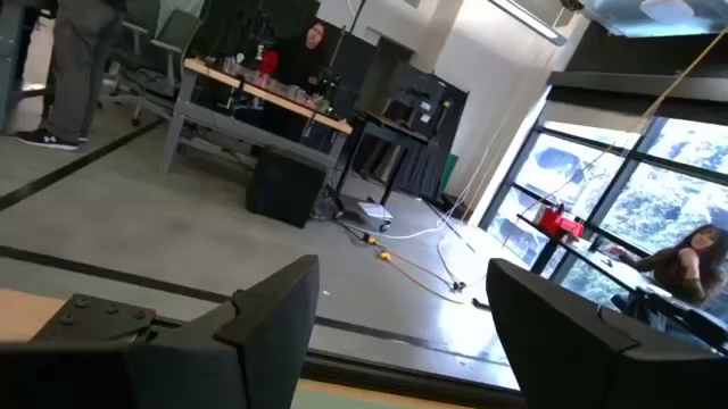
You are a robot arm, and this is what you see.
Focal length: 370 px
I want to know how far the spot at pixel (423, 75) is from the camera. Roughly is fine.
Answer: 3.2m
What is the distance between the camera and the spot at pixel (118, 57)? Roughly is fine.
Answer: 3.5m
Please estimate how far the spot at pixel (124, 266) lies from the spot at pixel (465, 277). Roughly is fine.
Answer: 2.6m
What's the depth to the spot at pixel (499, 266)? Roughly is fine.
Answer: 0.1m
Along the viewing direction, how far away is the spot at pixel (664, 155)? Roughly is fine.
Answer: 3.6m
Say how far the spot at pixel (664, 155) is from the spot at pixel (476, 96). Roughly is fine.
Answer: 2.2m
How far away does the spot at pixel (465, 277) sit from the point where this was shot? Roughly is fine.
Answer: 3.3m
